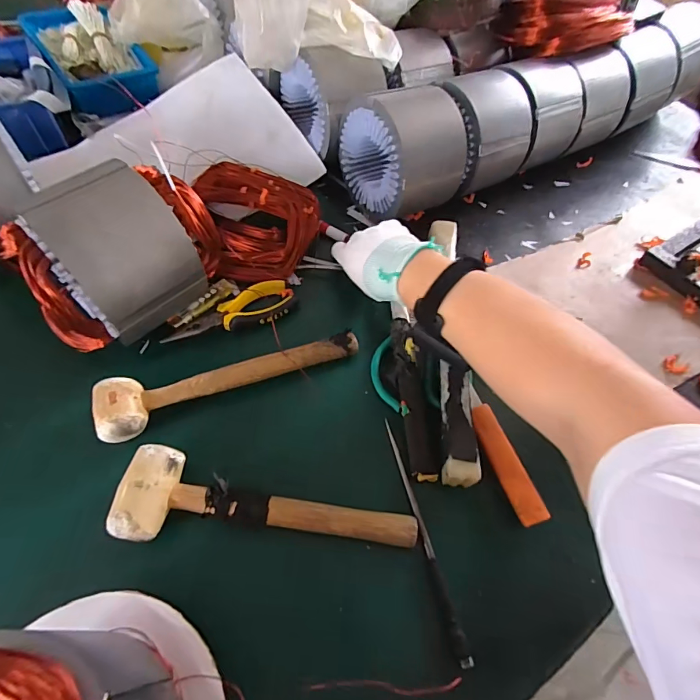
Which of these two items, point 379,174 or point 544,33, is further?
point 544,33

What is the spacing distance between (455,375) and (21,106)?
67.5cm

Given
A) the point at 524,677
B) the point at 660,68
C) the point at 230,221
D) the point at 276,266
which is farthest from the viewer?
the point at 660,68

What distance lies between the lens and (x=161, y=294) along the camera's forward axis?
399mm

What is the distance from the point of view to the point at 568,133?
2.110ft

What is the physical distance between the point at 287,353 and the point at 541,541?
0.986 feet

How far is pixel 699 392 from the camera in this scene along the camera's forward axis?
482mm

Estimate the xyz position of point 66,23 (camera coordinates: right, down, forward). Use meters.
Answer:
(-0.468, -0.539, 0.672)

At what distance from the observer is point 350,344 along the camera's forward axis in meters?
0.454

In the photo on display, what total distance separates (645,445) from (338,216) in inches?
19.55

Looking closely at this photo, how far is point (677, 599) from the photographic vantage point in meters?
0.171

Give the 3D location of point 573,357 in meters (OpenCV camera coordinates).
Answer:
(0.137, 0.004, 0.249)

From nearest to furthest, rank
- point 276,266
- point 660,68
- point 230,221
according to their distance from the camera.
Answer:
point 276,266
point 230,221
point 660,68

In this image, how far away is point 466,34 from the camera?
645mm

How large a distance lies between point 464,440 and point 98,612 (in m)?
0.331

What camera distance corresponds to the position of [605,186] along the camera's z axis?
2.369ft

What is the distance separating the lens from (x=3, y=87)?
21.74 inches

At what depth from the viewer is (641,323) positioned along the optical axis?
539 millimetres

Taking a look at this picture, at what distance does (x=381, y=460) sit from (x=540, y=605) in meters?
0.179

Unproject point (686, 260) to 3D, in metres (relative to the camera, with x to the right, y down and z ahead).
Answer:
(0.467, -0.124, 0.565)

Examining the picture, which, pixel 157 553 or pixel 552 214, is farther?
pixel 552 214

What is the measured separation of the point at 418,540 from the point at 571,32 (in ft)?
2.446

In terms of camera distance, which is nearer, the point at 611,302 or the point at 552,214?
the point at 611,302
